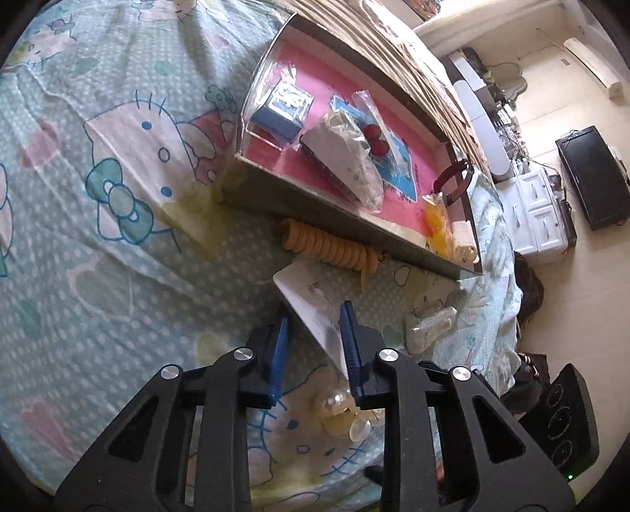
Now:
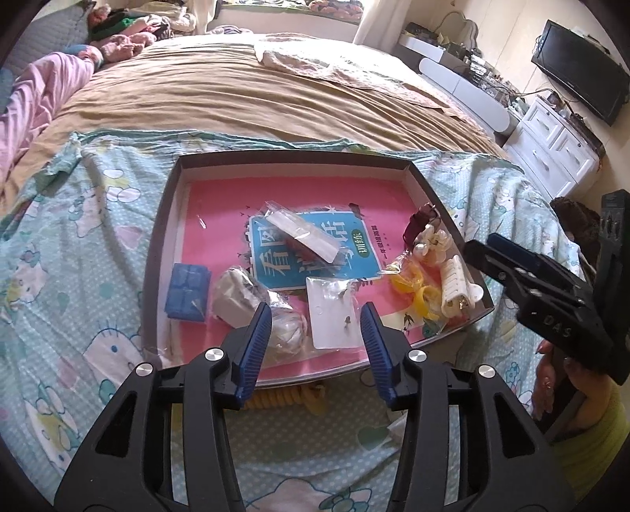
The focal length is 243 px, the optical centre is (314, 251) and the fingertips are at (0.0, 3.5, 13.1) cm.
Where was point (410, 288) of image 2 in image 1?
[439, 221]
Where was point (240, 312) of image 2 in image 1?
[344, 149]
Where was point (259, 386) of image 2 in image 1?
[355, 217]
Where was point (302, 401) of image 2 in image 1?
[362, 266]
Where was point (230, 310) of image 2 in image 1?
[330, 144]
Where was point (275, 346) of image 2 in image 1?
[366, 196]
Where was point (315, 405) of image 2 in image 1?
[366, 278]
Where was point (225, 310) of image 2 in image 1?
[321, 143]
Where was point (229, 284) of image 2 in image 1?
[339, 122]
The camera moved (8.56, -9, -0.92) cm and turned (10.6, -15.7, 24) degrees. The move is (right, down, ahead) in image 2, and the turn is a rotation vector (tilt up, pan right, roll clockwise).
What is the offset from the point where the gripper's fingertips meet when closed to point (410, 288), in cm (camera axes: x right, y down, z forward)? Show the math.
Same point in image 1: (439, 221)
Lens distortion: large, but it mostly cancels out here
Without the rotation = (439, 221) rotated by (-10.6, 15.7, -24) degrees = (513, 192)
Parallax in x = 513 - 410 = 103 px
Pixels from centre = 513 - 314 = 199 px
Depth = (focal length × move right - pixels from centre × move ahead) / parallax = (243 × 8.56 - 199 × (-0.92)) / 103 = (2080.08 - (-183.08)) / 103 = 2263.16 / 103 = 22.0 cm
Right of the camera ≈ 9.2 cm
Down from the camera ≈ 3.5 cm
Offset = (right, down, depth) - fingertips = (9.2, 3.5, 22.0) - (0.0, 3.5, 13.1) = (9.2, 0.0, 8.9) cm
Would the fingertips close on that exact spot? no
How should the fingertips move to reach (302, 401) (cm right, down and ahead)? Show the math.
Same point in image 1: (362, 266)
Lens distortion: large, but it mostly cancels out here
Without the rotation = (362, 266) rotated by (-10.6, 15.7, -24) degrees = (450, 276)
Parallax in x = 450 - 302 = 148 px
Pixels from centre = 450 - 314 = 136 px
Depth = (focal length × move right - pixels from centre × move ahead) / parallax = (243 × 8.56 - 136 × (-0.92)) / 148 = (2080.08 - (-125.12)) / 148 = 2205.2 / 148 = 14.9 cm
Right of the camera ≈ -0.8 cm
Down from the camera ≈ 10.6 cm
Offset = (right, down, depth) - fingertips = (-0.8, 10.6, 14.9) - (0.0, 3.5, 13.1) = (-0.8, 7.1, 1.8) cm
Would the fingertips close on that exact spot? no
